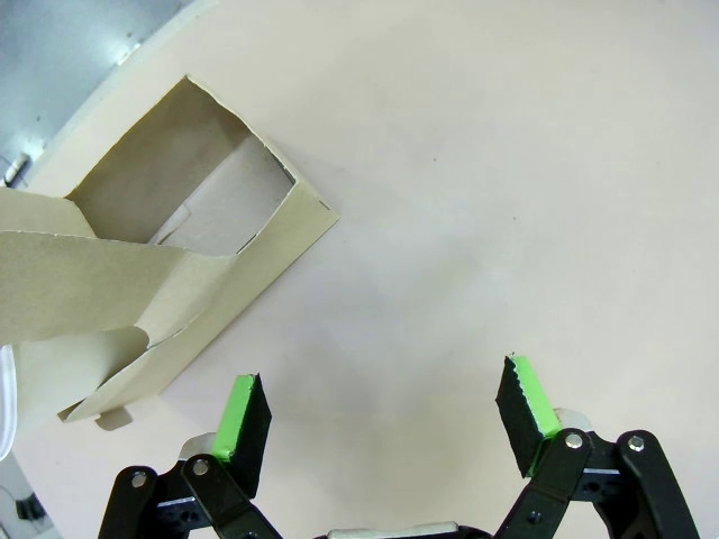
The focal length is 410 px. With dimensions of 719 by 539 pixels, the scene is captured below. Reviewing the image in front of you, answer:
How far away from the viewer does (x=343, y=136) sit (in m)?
0.248

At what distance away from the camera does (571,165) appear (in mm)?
225

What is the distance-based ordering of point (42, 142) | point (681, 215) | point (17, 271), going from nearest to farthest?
point (17, 271) → point (681, 215) → point (42, 142)

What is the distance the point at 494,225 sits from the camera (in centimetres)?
23.1

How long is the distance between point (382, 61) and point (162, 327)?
0.212 m

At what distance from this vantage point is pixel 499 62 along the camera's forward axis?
0.772 ft

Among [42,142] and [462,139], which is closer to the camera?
[462,139]

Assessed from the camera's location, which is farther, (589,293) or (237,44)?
(237,44)

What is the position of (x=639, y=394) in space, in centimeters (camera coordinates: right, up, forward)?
(18.0, -7.7, 21.0)

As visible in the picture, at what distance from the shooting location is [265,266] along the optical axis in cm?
21.3

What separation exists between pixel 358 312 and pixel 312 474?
0.358ft

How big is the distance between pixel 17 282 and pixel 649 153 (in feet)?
1.076

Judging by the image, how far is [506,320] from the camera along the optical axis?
22.7 centimetres

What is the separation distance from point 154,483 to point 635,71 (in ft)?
1.141

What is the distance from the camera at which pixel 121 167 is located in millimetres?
181

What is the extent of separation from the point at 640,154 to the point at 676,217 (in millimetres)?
49

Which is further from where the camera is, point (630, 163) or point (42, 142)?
point (42, 142)

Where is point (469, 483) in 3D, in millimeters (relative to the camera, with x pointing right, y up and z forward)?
(68, -129, 224)

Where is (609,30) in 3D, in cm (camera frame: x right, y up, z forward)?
(18.7, 18.3, 22.4)

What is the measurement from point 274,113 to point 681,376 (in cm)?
32.8

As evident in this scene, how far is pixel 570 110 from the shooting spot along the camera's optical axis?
0.744 ft

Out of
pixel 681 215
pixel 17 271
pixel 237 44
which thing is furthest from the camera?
pixel 237 44

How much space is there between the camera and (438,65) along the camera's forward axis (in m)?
0.241
